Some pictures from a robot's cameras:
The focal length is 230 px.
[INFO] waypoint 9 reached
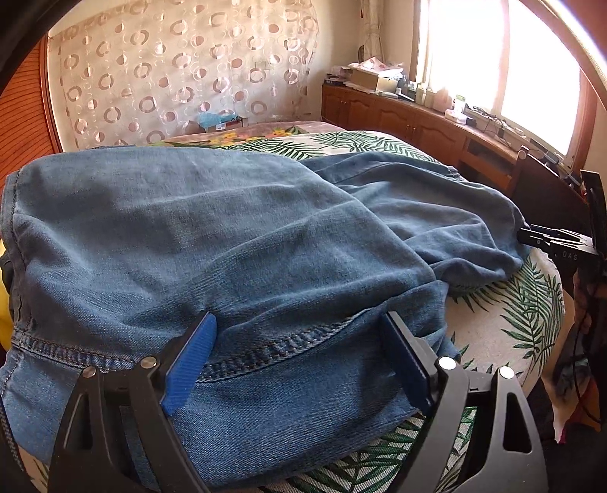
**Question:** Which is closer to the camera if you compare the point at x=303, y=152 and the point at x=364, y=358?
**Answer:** The point at x=364, y=358.

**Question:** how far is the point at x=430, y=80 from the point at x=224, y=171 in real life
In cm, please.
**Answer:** About 201.1 cm.

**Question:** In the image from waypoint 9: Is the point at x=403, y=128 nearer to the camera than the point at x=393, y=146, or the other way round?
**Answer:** The point at x=393, y=146.

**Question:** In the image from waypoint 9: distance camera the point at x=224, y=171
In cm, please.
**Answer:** About 16.6 cm.

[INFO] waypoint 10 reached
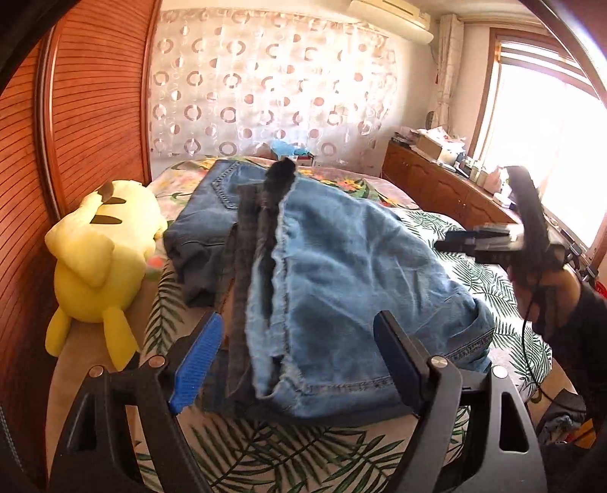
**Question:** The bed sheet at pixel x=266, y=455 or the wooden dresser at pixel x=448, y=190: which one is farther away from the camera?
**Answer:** The wooden dresser.

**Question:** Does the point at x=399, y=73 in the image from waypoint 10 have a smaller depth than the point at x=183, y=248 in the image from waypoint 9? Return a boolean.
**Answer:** False

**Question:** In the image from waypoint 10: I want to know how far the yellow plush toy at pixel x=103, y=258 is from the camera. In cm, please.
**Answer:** About 32.1 cm.

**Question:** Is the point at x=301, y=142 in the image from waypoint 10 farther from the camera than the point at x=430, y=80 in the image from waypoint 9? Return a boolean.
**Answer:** True

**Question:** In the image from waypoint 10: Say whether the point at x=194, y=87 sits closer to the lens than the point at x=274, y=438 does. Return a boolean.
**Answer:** False

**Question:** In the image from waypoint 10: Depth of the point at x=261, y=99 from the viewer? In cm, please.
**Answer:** About 159.9 cm.

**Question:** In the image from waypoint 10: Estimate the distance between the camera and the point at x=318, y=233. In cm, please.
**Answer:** About 21.5 cm.

